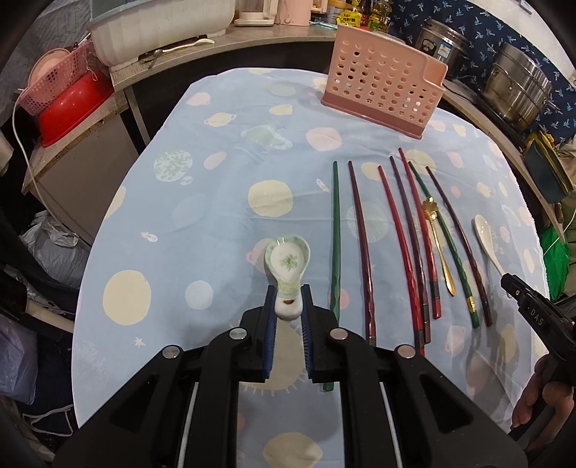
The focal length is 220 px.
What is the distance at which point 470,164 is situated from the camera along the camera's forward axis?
297 mm

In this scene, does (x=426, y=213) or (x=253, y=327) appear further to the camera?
(x=426, y=213)

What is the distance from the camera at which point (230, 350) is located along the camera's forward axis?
63mm

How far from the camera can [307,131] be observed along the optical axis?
274mm

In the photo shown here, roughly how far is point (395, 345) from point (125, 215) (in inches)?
11.84

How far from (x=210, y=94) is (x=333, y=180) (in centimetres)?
26.5

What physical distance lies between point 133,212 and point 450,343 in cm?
36.5

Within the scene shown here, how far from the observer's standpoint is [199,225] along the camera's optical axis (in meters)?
0.202

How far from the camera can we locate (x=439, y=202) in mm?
247

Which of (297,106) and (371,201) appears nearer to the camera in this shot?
(371,201)

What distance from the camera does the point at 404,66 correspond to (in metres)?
0.217

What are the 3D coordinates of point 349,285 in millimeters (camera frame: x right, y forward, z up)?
(54, 187, -46)

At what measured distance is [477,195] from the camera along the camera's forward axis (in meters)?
0.263

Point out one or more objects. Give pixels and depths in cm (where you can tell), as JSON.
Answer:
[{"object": "gold flower spoon", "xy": [437, 237], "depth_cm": 22.1}, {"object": "green-patterned ceramic spoon", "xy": [288, 257], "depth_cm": 16.5}, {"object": "red basin", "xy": [72, 104]}, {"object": "pink perforated utensil holder", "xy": [381, 86], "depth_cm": 25.9}, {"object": "blue planet-print cloth", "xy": [215, 215], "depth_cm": 20.8}, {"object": "white tub", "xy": [158, 28]}]

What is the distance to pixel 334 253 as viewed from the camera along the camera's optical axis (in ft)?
0.656

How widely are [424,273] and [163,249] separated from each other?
0.262 m

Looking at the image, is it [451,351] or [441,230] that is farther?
[441,230]

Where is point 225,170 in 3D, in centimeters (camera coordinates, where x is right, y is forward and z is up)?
(-7.0, 23.4, 7.1)
